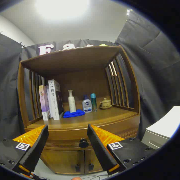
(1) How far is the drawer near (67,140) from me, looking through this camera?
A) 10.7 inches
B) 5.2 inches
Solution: A
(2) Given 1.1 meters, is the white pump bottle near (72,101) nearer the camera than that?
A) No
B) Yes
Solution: B
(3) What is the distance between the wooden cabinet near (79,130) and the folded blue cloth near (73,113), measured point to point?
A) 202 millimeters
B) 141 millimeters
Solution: A
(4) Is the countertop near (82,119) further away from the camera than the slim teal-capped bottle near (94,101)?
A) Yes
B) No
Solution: B
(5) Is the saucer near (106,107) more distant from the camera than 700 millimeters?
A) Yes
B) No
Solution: B
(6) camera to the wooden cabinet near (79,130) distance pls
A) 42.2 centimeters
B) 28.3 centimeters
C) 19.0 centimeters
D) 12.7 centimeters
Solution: B
